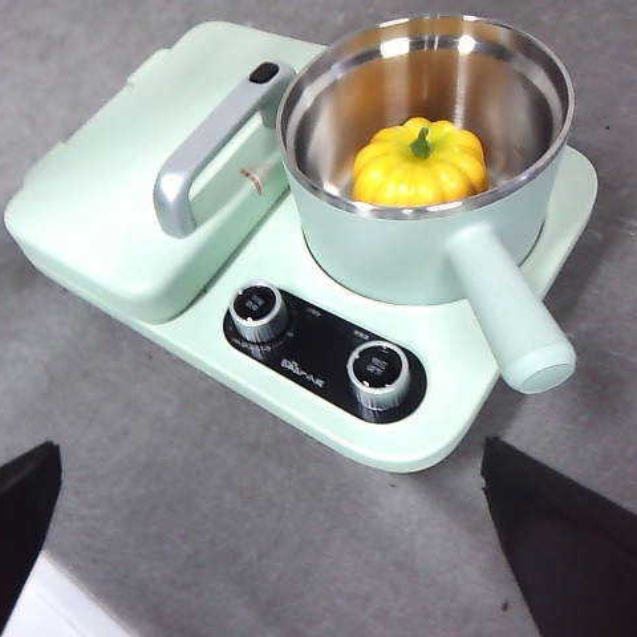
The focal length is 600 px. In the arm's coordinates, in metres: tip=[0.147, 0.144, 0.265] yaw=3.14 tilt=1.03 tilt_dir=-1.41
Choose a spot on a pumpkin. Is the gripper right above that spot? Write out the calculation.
Pumpkin: pixel (418, 162)
Where the gripper would land: below the picture
Error right in the picture ~ 0.055 m
Error up in the picture ~ 0.231 m
Picture right, in the arm's axes = (cos(yaw), sin(yaw)) = (cos(3.14), sin(3.14)) = (-1.000, 0.002)
Picture up, in the arm's axes = (-sin(yaw), cos(yaw)) = (-0.002, -1.000)
Move = error right * picture right + error up * picture up = 0.055 * (-1.000, 0.002) + 0.231 * (-0.002, -1.000) = (-0.055, -0.231) m
New position = tip + move = (0.147, 0.144) + (-0.055, -0.231) = (0.092, -0.087) m
Length of the move = sqrt((-0.055)**2 + (-0.231)**2) = 0.237 m
Lined up (within 0.02 m)? 0.237 >= 0.02, so no
